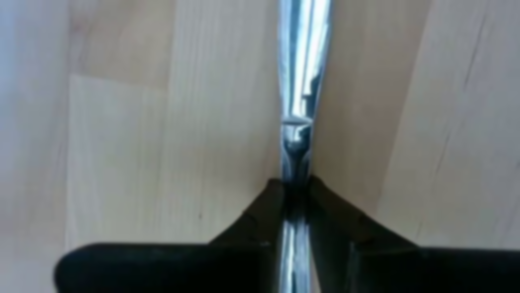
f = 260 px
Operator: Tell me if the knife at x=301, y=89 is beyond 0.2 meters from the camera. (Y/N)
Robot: N
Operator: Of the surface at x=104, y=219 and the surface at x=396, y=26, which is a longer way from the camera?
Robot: The surface at x=104, y=219
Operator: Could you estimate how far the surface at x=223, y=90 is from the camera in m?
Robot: 0.087 meters
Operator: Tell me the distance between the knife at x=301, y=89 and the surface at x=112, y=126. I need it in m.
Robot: 0.066 meters
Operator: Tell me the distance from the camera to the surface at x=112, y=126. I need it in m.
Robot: 0.092 meters
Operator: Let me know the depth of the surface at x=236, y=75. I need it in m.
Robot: 0.086 meters
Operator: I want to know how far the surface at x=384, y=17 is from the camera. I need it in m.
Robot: 0.079 meters
